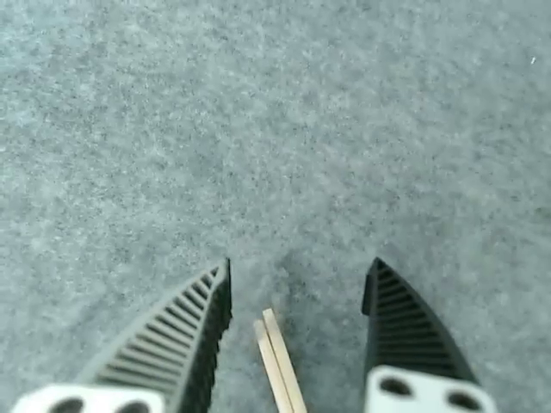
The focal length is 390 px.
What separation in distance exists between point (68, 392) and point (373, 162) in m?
0.173

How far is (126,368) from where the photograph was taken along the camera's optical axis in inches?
3.12

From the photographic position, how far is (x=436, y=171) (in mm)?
209

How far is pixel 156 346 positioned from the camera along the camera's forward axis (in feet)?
0.283

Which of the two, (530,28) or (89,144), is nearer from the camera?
(89,144)

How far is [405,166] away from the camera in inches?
8.19

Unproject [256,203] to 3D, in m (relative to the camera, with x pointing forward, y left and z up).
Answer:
(0.193, 0.009, 0.002)

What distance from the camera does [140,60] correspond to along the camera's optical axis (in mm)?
207

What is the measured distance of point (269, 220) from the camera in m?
0.191

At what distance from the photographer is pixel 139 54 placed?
0.208 metres

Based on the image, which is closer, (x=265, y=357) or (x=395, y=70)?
(x=265, y=357)

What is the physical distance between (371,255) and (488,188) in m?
0.078

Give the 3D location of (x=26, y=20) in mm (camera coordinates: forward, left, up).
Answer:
(207, 133, 100)

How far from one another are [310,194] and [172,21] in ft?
0.405

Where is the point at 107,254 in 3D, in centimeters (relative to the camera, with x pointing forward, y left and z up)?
(17.9, 7.7, -2.2)

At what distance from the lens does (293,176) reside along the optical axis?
0.199 meters

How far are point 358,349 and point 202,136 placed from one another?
0.128 m

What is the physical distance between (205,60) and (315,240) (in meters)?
0.114

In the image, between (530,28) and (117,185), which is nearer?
(117,185)

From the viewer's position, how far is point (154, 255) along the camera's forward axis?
18.1cm

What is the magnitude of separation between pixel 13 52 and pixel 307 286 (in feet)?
0.631
